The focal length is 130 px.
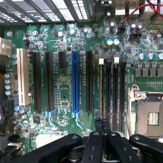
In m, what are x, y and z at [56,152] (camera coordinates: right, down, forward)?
(-0.016, 0.046, 0.086)

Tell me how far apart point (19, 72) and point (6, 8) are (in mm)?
83

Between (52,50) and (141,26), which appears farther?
(52,50)

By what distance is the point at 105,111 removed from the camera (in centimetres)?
20.0

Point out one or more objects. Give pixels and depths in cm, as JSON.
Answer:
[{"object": "ram", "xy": [100, 91], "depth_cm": 19.9}, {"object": "empty CPU socket", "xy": [154, 117], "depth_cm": 19.1}]

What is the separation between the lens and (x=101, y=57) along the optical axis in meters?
0.197

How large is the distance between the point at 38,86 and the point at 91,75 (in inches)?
3.30

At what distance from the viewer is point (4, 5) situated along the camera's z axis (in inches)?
6.02

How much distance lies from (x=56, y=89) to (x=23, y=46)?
3.34 inches

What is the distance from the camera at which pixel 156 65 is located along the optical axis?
18.6 centimetres

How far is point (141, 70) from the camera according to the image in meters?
0.187

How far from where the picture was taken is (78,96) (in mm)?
204

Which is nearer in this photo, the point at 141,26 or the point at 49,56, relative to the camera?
the point at 141,26

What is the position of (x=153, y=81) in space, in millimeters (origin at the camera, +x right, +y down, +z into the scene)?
(105, 0, 189)

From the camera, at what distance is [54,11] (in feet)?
0.546

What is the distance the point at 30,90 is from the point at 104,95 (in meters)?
0.116

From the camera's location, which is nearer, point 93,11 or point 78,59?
point 93,11

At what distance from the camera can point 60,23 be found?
20.3 cm
